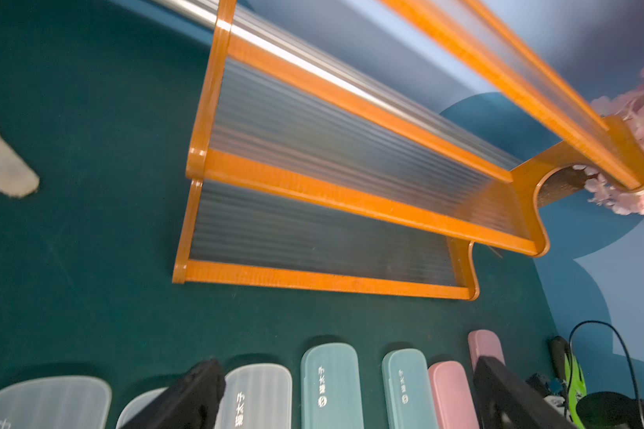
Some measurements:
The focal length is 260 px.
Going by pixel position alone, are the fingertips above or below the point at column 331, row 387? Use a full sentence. In the photo, the fingertips are above the point at column 331, row 387.
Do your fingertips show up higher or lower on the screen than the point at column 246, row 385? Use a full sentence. In the frame, the fingertips appear higher than the point at column 246, row 385.
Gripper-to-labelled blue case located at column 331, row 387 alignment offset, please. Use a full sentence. The end effector points straight at the labelled blue case located at column 331, row 387 after shifting 2.0 cm left and 22.4 cm down.
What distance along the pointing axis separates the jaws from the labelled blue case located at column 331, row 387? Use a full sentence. The fingertips would draw even with the labelled blue case located at column 331, row 387 after a forward move of 12.9 cm.
